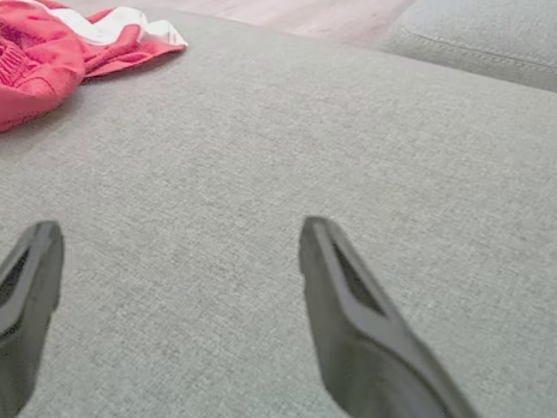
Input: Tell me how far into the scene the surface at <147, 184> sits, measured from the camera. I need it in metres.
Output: 0.300 metres.
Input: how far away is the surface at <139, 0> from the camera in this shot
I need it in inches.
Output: 69.1 inches.
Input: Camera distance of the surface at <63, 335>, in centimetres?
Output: 22.6 centimetres.
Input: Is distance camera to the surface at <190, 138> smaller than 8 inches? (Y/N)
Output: N.
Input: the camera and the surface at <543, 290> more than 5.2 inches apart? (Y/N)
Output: Y.
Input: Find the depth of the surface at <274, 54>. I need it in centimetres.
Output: 46.2 centimetres.
